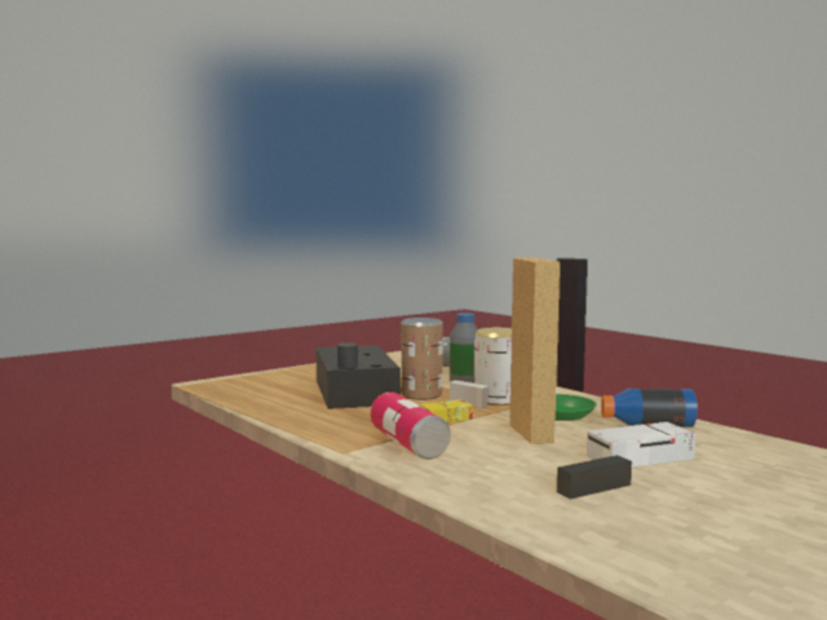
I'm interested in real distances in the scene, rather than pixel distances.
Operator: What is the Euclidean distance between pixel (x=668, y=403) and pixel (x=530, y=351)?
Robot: 21.8 centimetres.
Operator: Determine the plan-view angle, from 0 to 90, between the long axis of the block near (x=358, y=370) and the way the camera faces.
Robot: 13 degrees.
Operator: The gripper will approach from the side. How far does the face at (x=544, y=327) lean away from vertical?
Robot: 0 degrees.
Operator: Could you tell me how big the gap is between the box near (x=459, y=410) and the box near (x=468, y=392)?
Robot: 4.0 centimetres.
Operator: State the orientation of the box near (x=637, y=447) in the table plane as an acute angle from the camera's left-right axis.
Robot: 20 degrees.
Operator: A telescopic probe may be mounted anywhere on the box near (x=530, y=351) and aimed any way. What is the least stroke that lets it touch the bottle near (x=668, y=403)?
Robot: 9.3 centimetres.
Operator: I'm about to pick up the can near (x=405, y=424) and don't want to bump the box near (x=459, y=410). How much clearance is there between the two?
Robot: 3.8 centimetres.
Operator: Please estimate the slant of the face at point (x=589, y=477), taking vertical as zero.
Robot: 1 degree.
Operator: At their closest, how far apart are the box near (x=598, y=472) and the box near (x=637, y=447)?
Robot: 3.0 centimetres.
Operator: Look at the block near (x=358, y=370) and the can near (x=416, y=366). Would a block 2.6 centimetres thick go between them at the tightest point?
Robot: No.
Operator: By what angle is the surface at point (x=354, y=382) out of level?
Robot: 90 degrees.
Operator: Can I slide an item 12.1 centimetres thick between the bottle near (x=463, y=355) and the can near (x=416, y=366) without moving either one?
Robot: No.
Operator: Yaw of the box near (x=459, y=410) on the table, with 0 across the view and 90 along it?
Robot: 25 degrees.
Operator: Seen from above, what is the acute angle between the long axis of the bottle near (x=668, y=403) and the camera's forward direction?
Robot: 86 degrees.
